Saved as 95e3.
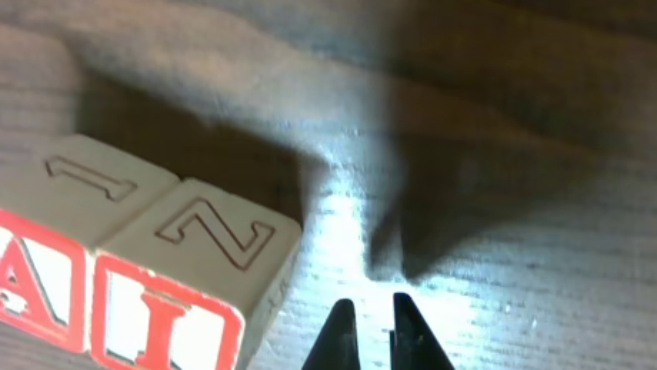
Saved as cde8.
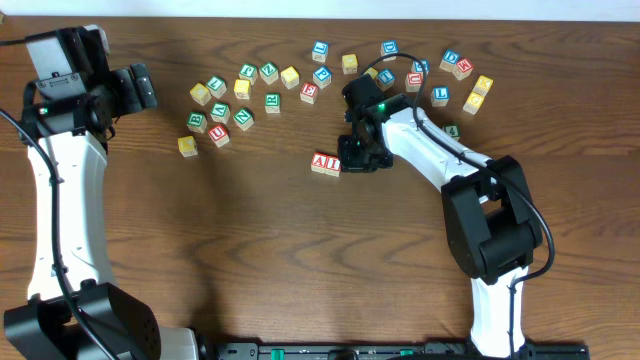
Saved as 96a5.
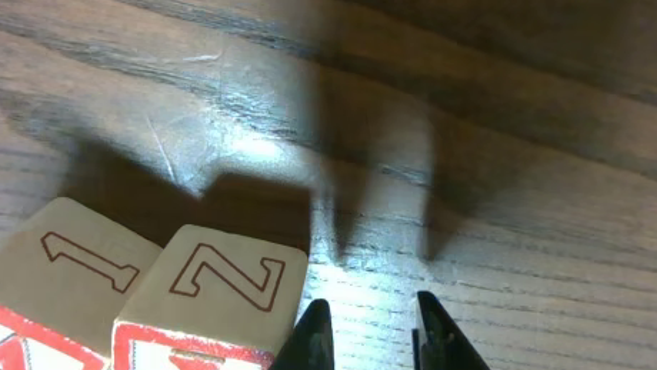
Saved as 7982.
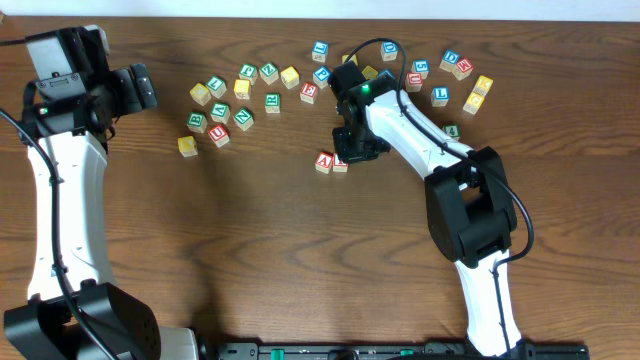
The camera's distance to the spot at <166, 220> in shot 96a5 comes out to 4.2 in.
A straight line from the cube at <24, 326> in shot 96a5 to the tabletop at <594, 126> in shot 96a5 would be 4.5 in long.
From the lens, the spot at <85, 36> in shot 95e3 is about 4.0 in away.
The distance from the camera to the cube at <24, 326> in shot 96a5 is 3.5 in.
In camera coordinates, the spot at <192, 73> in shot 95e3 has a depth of 3.8 in.
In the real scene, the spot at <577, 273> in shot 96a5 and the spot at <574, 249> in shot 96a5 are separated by 0.3 in, point to point.
